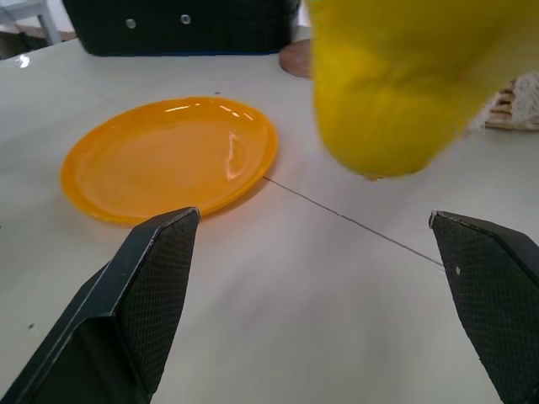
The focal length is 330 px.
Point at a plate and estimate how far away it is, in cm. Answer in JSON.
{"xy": [206, 163], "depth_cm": 32.2}
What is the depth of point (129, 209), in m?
0.28
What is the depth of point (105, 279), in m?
0.06
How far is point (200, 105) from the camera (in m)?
0.39
